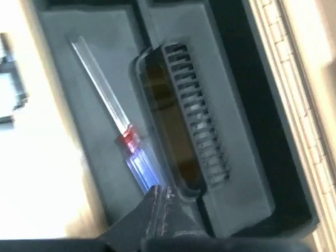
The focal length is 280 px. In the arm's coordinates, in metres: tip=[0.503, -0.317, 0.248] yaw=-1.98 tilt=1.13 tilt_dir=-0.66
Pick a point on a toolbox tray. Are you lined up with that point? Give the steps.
Toolbox tray: at (186, 30)
Spot straight below the gripper: (115, 200)
Error right in the image ~ 0.064 m
Error up in the image ~ 0.174 m
Image right, in the arm's axes = (cos(yaw), sin(yaw)) = (cos(-1.98), sin(-1.98)) = (-0.398, -0.917)
Image up, in the arm's axes = (-sin(yaw), cos(yaw)) = (0.917, -0.398)
Move = error right * image right + error up * image up = 0.064 * (-0.398, -0.917) + 0.174 * (0.917, -0.398) = (0.134, -0.128) m
New position = tip + move = (0.503, -0.317) + (0.134, -0.128) = (0.637, -0.445) m
Distance to move = sqrt(0.134**2 + (-0.128)**2) = 0.185 m
Lined up (within 0.02 m)? 0.185 >= 0.02, so no
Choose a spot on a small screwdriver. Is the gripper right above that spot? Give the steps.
Small screwdriver: at (125, 140)
Spot straight below the gripper: (115, 200)
Error right in the image ~ 0.005 m
Error up in the image ~ 0.050 m
Image right, in the arm's axes = (cos(yaw), sin(yaw)) = (cos(-1.98), sin(-1.98)) = (-0.398, -0.917)
Image up, in the arm's axes = (-sin(yaw), cos(yaw)) = (0.917, -0.398)
Move = error right * image right + error up * image up = 0.005 * (-0.398, -0.917) + 0.050 * (0.917, -0.398) = (0.044, -0.024) m
New position = tip + move = (0.503, -0.317) + (0.044, -0.024) = (0.547, -0.341) m
Distance to move = sqrt(0.044**2 + (-0.024)**2) = 0.050 m
Lined up (within 0.02 m)? 0.050 >= 0.02, so no
